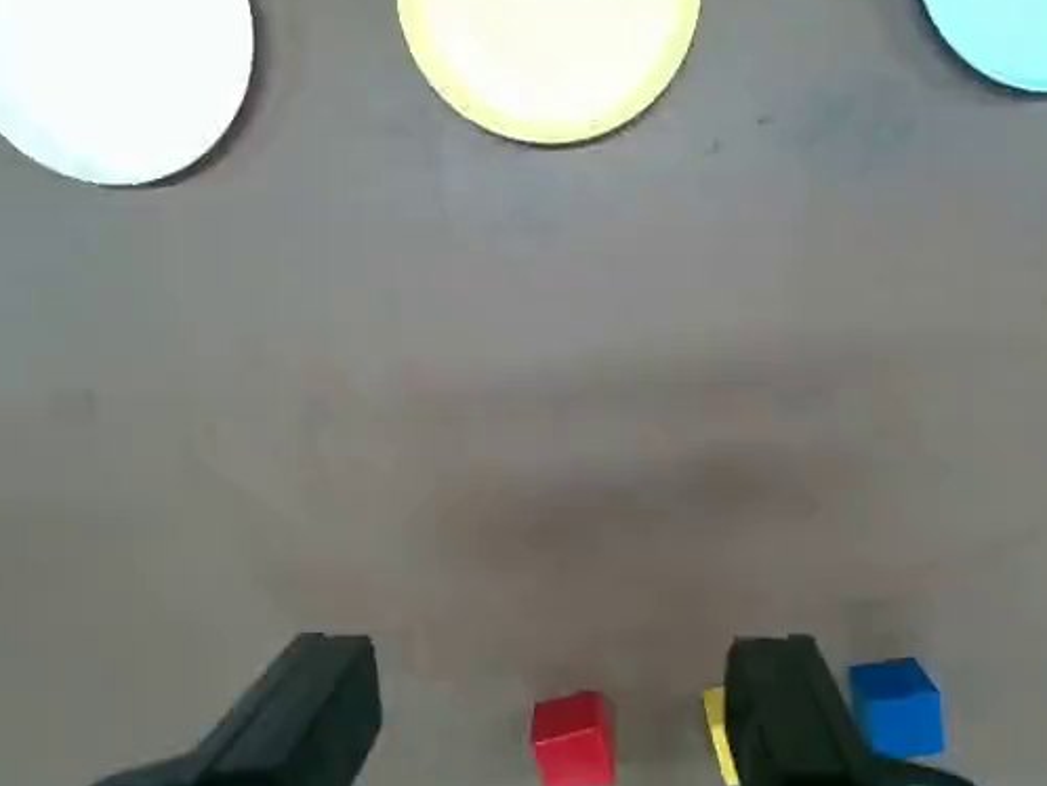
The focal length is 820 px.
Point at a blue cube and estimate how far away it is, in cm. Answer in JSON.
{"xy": [894, 698], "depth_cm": 55.7}
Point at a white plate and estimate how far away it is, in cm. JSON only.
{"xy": [95, 1], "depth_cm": 49.8}
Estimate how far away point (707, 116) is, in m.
0.52
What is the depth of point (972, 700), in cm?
61.3
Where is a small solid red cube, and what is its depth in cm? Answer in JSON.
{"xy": [572, 726], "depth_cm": 56.5}
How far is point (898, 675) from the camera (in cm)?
58.2
